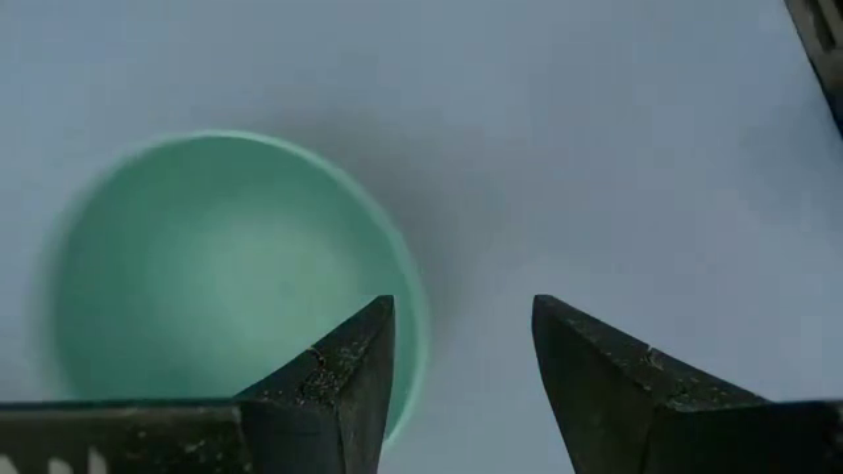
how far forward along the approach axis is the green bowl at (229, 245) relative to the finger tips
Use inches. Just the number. 4.8
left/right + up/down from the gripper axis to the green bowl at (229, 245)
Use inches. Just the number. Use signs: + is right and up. -4.6, -1.0
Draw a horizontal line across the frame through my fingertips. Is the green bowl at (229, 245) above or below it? above
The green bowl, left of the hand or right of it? left
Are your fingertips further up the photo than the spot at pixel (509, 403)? yes
